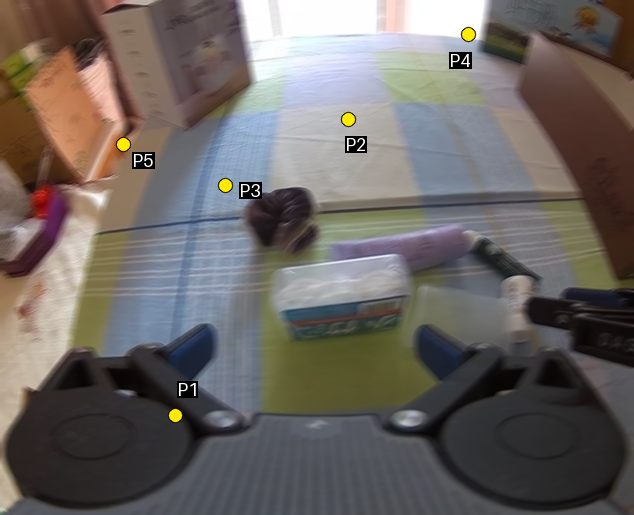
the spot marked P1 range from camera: 6.1 cm
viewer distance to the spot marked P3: 31.6 cm
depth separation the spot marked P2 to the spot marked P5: 73.8 cm
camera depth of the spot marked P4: 129.5 cm
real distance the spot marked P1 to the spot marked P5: 138.8 cm
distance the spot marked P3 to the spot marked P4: 176.4 cm
